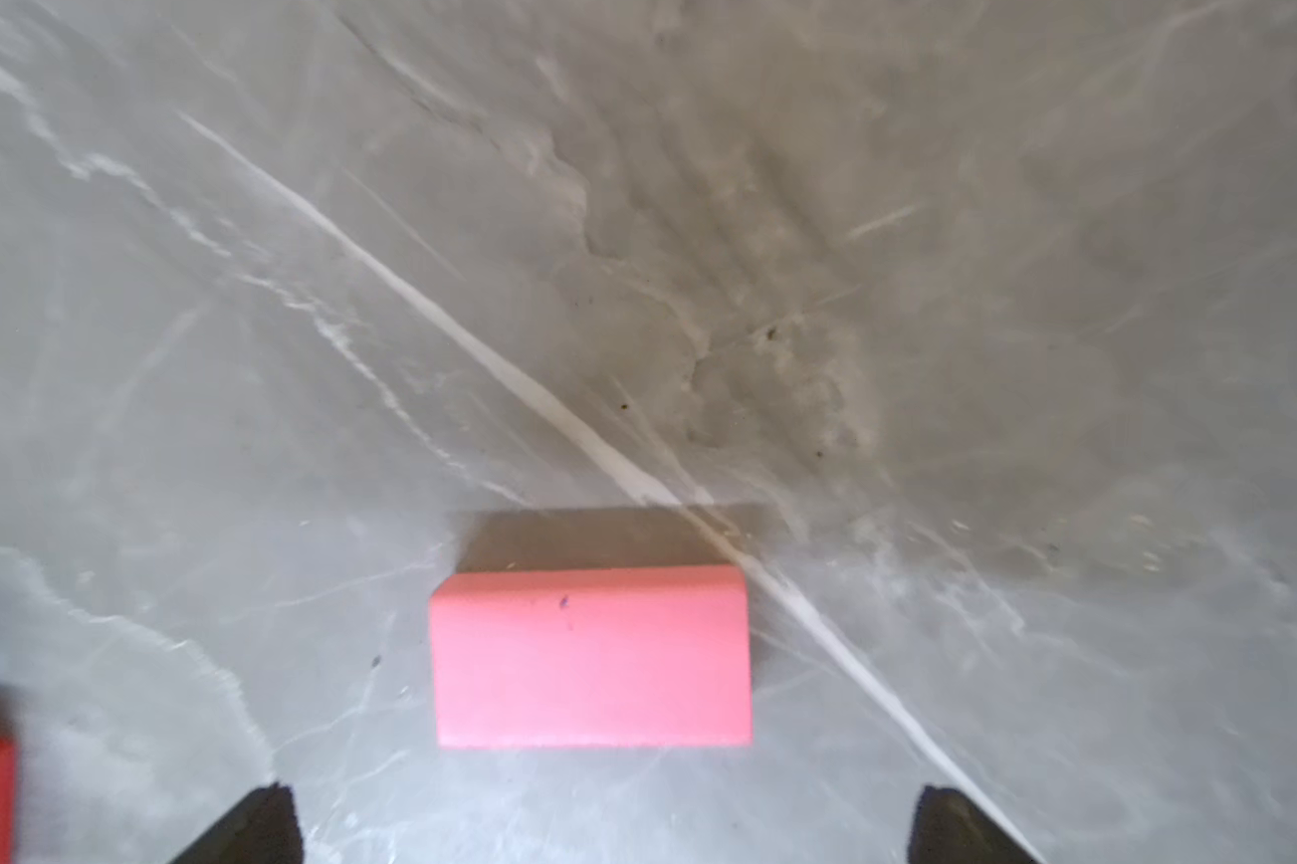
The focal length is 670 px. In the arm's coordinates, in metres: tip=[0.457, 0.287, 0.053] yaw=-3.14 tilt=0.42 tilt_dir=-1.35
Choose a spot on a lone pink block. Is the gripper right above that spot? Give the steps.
Lone pink block: at (590, 659)
Spot straight below the gripper: (608, 727)
Gap right in the image ≈ -0.004 m
Gap up in the image ≈ 0.011 m
Image right, in the arm's axes = (cos(yaw), sin(yaw)) = (cos(-3.14), sin(-3.14)) = (-1.000, -0.002)
Image up, in the arm's axes = (-sin(yaw), cos(yaw)) = (0.002, -1.000)
Move = gap right * image right + gap up * image up = -0.004 * (-1.000, -0.002) + 0.011 * (0.002, -1.000) = (0.004, -0.011) m
Goal = tip + move = (0.457, 0.287) + (0.004, -0.011) = (0.461, 0.276) m
Distance to move = sqrt(0.004^2 + (-0.011)^2) = 0.012 m
Lined up (within 0.02 m)? 0.012 < 0.02, so yes
